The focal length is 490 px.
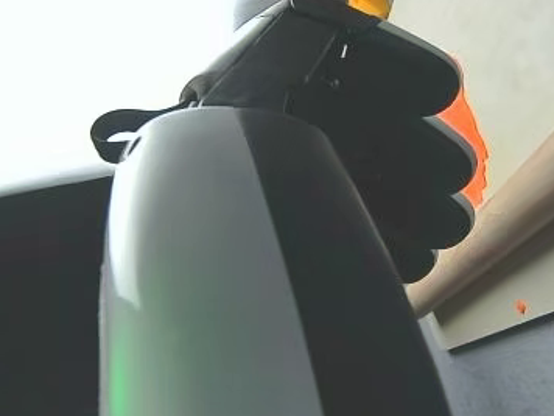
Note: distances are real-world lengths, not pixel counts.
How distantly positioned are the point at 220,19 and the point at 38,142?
0.25m

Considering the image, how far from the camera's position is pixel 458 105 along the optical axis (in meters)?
0.28

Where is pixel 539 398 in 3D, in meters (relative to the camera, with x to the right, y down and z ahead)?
(0.156, 0.114, 0.279)

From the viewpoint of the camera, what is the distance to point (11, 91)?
0.47 metres

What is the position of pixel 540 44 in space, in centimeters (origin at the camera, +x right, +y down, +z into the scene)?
(11.8, -7.3, 20.6)

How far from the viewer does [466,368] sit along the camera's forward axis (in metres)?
0.36

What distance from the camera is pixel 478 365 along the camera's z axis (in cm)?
34.3

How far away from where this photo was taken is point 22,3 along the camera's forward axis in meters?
0.39

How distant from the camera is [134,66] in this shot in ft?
1.52

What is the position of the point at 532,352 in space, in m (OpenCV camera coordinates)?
(0.151, 0.086, 0.276)

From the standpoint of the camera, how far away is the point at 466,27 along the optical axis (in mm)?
256

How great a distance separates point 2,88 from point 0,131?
0.221ft

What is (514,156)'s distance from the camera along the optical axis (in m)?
0.24

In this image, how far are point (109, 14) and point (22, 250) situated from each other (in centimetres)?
31.6

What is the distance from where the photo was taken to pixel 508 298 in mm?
280

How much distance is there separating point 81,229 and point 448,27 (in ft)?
1.60
